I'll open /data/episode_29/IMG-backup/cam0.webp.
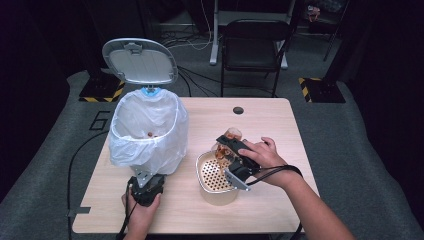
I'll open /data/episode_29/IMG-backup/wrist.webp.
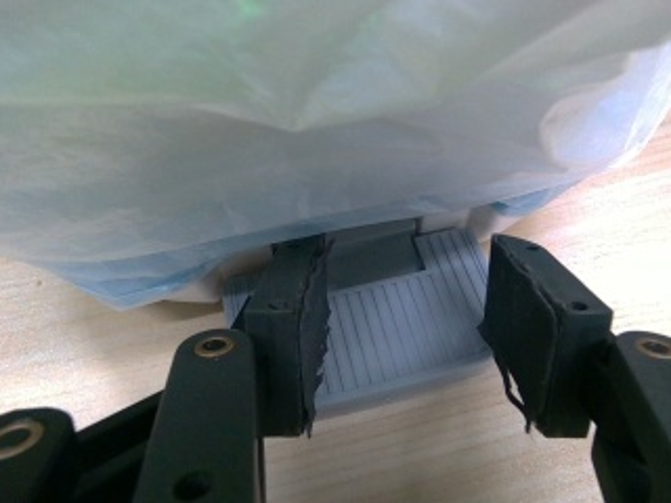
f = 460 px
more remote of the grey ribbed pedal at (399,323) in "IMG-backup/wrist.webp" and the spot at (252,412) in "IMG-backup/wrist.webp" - the grey ribbed pedal at (399,323) in "IMG-backup/wrist.webp"
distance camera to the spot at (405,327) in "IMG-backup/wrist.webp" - 10.2 centimetres
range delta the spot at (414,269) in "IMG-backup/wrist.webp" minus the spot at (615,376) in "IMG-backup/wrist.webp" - 5.3 centimetres
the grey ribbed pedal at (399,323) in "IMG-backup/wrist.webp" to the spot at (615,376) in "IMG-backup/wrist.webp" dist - 5.1 centimetres
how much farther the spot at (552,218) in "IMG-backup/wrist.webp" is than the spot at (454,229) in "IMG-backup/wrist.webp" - 2.3 centimetres
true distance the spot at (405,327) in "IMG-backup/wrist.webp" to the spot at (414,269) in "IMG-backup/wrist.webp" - 1.6 centimetres
